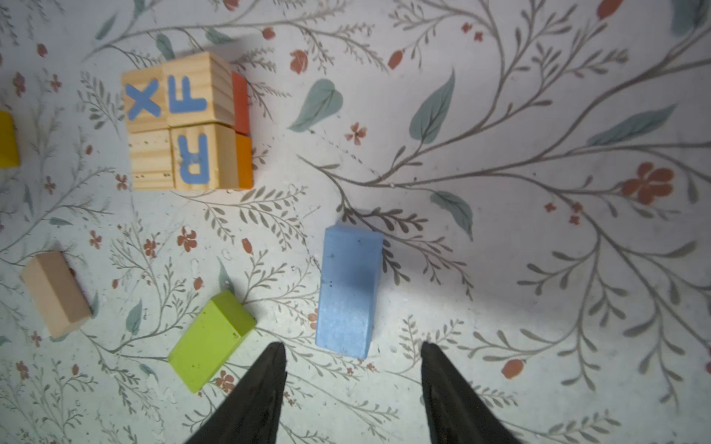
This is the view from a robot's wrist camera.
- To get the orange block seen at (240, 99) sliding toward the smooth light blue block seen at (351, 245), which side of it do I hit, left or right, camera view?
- left
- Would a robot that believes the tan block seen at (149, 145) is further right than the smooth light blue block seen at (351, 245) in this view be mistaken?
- yes
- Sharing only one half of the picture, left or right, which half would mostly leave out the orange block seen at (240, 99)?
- right
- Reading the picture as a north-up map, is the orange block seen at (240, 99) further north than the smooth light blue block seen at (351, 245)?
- yes
